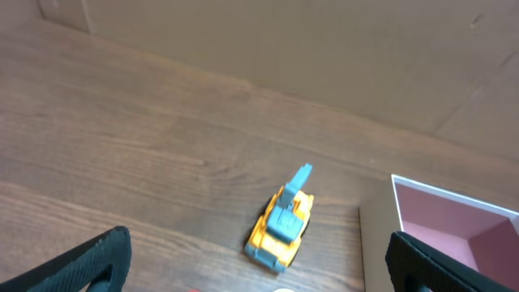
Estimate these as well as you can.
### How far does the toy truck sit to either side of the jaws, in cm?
right: 1.4 centimetres

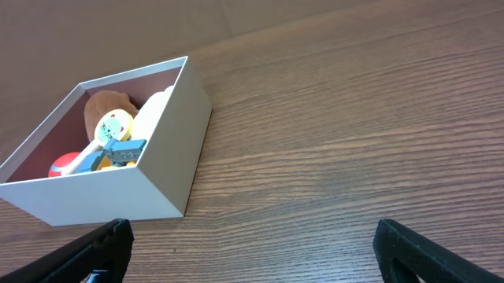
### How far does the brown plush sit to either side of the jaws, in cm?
left: 19.7 centimetres

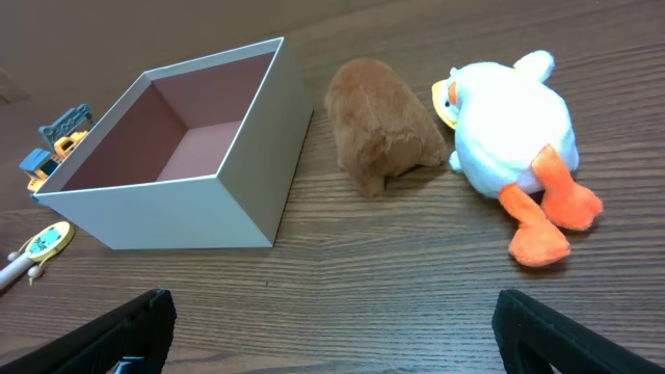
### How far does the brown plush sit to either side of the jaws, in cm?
right: 4.2 centimetres

